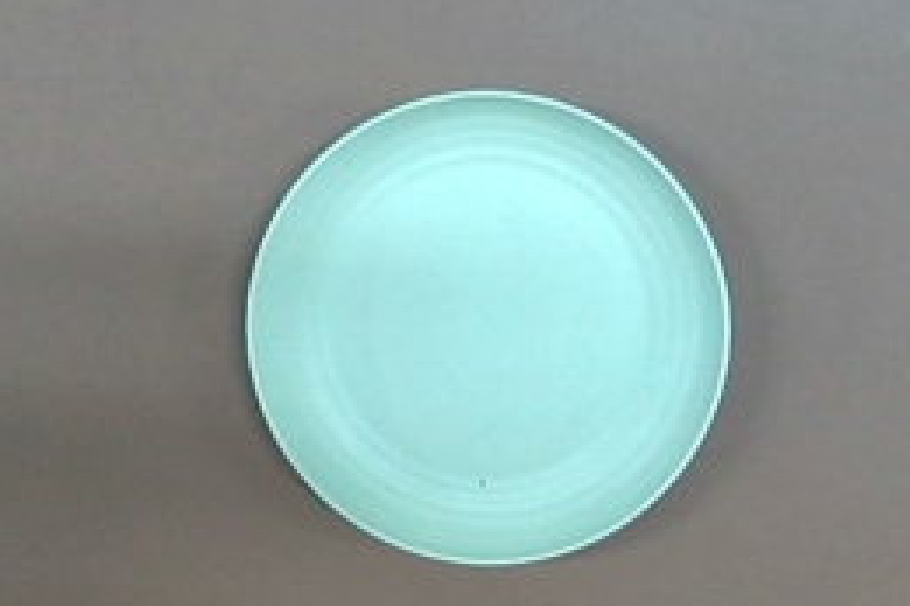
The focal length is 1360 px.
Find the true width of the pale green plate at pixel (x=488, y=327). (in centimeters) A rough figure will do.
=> Maybe 22 centimeters.
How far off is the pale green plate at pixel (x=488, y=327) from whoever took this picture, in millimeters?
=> Looks like 648 millimeters.
